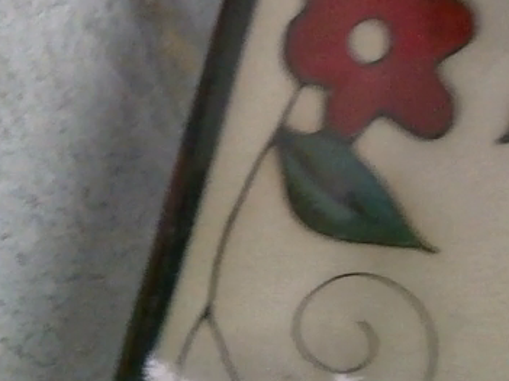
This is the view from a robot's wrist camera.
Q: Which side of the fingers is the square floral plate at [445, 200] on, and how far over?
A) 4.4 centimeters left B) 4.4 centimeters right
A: B)
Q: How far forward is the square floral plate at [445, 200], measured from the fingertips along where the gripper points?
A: 2.8 centimeters
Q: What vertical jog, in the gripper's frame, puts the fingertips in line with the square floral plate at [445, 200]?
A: 0.6 centimeters up
